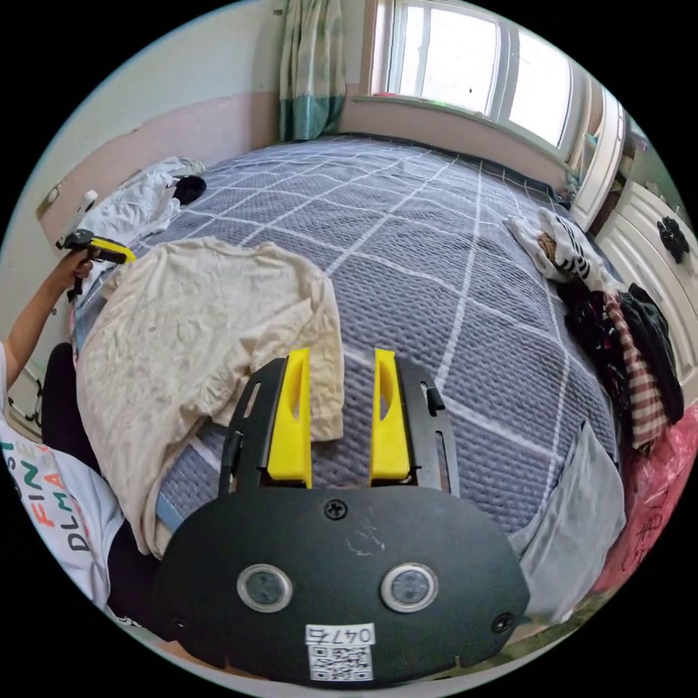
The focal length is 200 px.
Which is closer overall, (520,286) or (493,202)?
(520,286)

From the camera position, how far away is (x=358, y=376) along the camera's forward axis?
0.655 feet

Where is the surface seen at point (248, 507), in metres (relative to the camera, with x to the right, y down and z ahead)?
(-0.029, 0.043, 0.043)

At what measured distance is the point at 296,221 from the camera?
34.8 cm

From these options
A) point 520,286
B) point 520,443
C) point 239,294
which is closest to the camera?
point 520,443

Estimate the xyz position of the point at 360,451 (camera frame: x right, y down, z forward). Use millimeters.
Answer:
(9, 86, 166)

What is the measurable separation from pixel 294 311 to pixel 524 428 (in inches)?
11.68

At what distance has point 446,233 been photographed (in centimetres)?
34.2

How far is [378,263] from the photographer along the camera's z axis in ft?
0.93

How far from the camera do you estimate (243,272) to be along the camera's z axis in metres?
0.25

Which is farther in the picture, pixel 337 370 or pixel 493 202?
pixel 493 202

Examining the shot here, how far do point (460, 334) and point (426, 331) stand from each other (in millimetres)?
46

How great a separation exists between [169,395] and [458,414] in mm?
308

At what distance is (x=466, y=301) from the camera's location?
254 millimetres

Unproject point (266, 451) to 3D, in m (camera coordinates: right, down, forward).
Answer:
(-0.030, 0.035, 0.064)

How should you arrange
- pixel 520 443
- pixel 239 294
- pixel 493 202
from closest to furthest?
1. pixel 520 443
2. pixel 239 294
3. pixel 493 202

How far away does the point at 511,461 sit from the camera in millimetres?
156

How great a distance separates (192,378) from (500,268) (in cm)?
49.7

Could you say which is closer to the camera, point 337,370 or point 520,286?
point 337,370

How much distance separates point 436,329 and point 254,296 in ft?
0.74

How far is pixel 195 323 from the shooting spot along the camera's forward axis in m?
0.21

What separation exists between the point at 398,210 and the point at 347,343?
0.36 metres

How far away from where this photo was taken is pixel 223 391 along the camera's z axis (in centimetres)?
17.4
